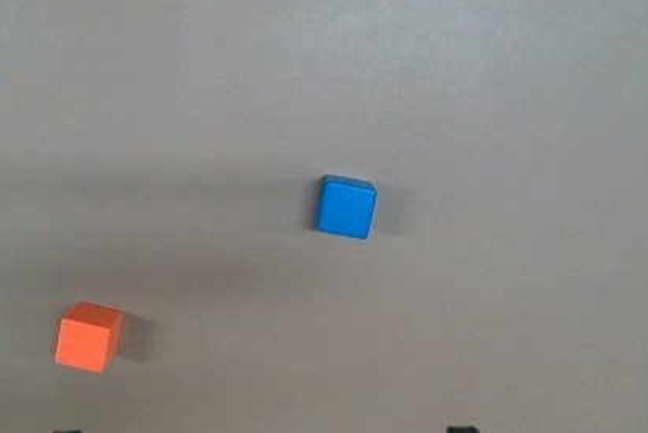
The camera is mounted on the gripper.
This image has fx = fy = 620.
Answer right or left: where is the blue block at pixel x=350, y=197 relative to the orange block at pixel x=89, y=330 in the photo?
right
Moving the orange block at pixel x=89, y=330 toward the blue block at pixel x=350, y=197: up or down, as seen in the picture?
up
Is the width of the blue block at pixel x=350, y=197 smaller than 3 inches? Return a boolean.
True
